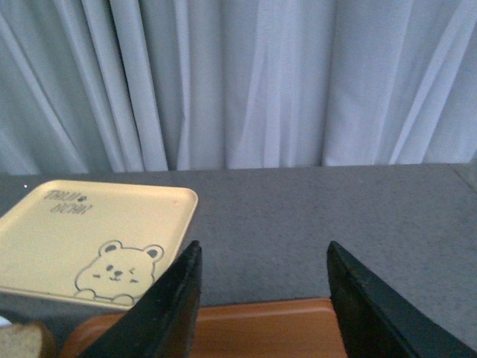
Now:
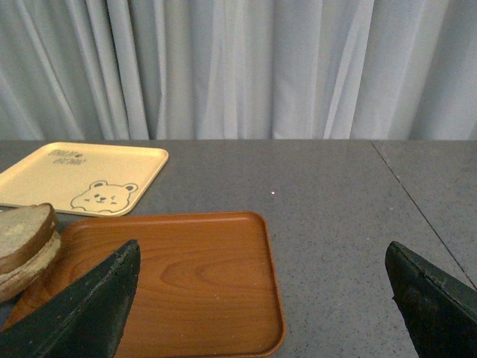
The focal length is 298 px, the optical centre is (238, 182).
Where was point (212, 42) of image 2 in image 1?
[255, 49]
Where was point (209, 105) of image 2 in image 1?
[246, 129]
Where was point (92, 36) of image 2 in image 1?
[91, 47]
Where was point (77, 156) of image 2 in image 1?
[80, 201]
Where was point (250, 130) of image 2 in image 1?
[294, 155]
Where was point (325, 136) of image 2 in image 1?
[391, 161]
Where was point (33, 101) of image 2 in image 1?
[21, 128]
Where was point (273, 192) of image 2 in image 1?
hidden
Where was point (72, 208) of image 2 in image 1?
[78, 292]
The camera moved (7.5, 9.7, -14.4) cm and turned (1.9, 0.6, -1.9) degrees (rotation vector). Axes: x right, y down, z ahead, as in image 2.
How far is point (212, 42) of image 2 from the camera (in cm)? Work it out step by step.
In image 1: (255, 49)
Lens distortion: small
With the camera's turn undone = (255, 49) rotated by (-1.9, -0.6, 1.9) degrees = (256, 61)
Parallax in x = 256 - 212 = 44 px
Pixels from centre = 256 - 238 = 18 px
Depth = (focal length × move right - pixels from centre × move ahead) / parallax = (298 × 7.5 - 18 × (-14.4)) / 44 = (2235 - (-259.2)) / 44 = 2494.2 / 44 = 56.7 cm
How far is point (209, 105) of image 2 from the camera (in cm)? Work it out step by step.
In image 1: (246, 129)
Lens distortion: small
With the camera's turn undone = (246, 129) rotated by (-1.9, -0.6, 1.9) degrees = (244, 139)
Parallax in x = 244 - 209 = 35 px
Pixels from centre = 244 - 238 = 6 px
Depth = (focal length × move right - pixels from centre × move ahead) / parallax = (298 × 7.5 - 6 × (-14.4)) / 35 = (2235 - (-86.4)) / 35 = 2321.4 / 35 = 66.3 cm
